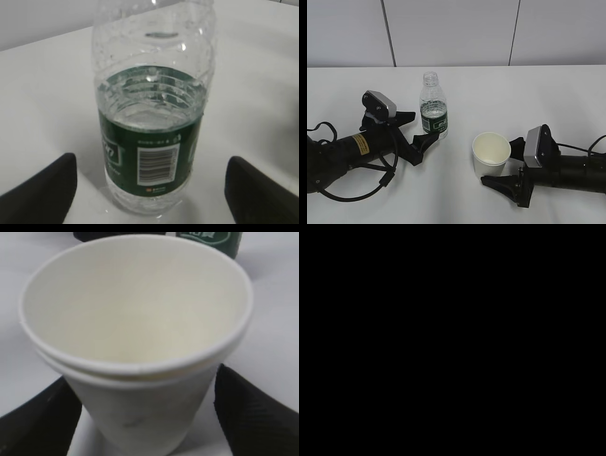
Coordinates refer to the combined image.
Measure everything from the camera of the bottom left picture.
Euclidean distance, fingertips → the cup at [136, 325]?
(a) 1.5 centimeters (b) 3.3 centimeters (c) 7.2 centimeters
b
